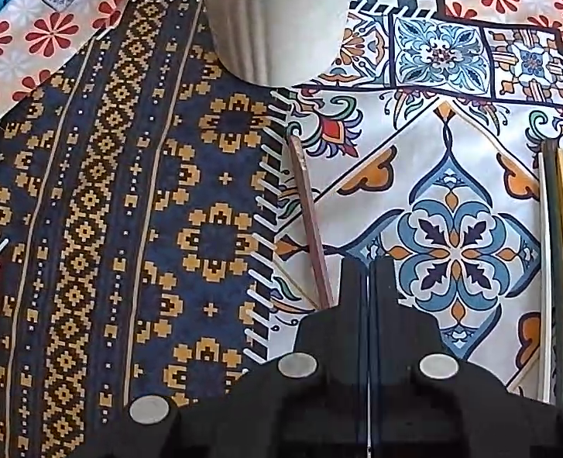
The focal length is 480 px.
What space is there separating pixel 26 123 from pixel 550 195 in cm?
33.1

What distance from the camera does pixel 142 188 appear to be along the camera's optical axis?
259mm

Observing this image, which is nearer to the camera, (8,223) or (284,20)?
(284,20)

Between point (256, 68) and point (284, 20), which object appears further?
point (256, 68)

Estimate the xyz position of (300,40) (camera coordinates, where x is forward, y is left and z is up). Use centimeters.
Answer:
(23.9, -0.8, 9.9)

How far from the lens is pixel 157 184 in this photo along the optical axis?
0.26 m

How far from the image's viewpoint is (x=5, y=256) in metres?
0.25

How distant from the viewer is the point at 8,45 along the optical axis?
285mm

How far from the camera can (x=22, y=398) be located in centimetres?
22.2

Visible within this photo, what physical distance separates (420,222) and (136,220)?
15.5cm

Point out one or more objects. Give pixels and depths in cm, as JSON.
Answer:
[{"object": "white ribbed cup", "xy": [276, 17], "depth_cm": 21.6}, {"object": "brown chopstick", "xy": [311, 218], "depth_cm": 25.0}]

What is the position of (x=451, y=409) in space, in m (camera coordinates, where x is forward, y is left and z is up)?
(0.071, -0.026, -0.031)

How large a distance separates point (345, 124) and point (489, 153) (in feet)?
0.29

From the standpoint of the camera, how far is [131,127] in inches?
10.68

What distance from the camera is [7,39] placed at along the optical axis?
0.29 m

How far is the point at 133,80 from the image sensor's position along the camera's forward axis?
0.28 m

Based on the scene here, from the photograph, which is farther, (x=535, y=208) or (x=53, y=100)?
(x=53, y=100)

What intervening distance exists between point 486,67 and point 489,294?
0.492ft
